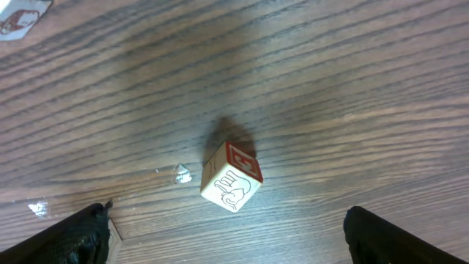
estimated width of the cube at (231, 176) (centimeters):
4
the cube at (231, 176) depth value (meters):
0.15
